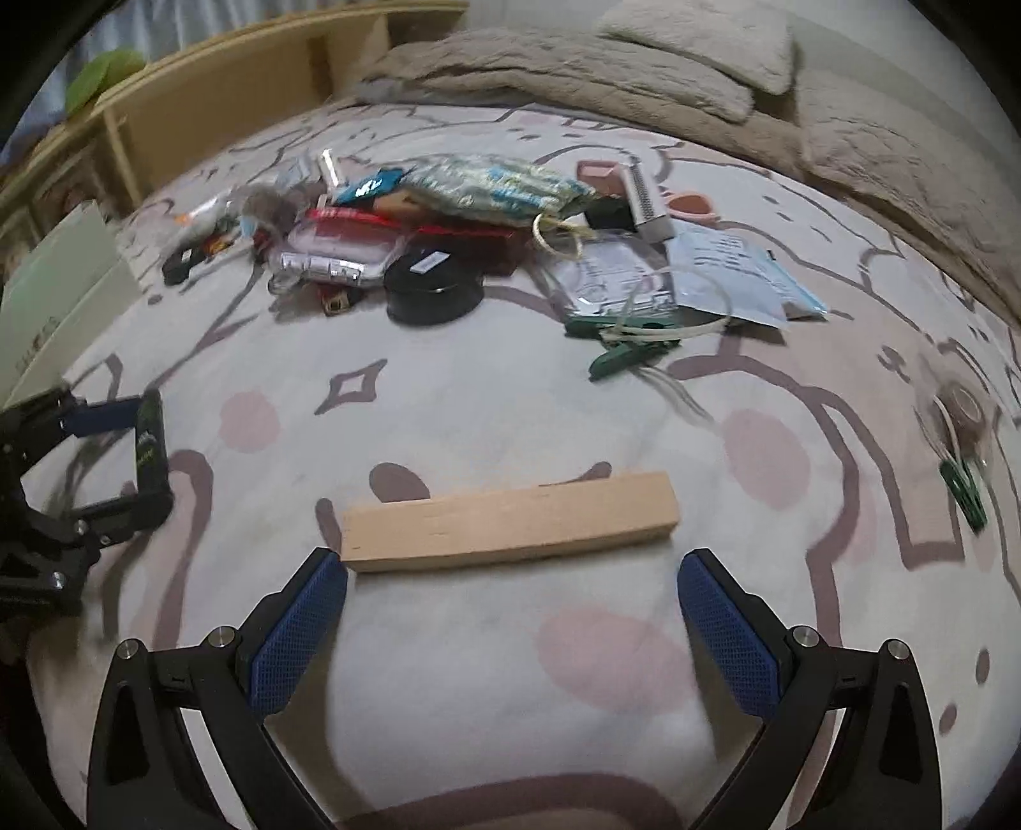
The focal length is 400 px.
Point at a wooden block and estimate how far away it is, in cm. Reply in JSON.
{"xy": [508, 525], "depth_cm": 10.5}
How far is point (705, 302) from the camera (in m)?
0.167
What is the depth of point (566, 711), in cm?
8.4
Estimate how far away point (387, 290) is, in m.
0.171
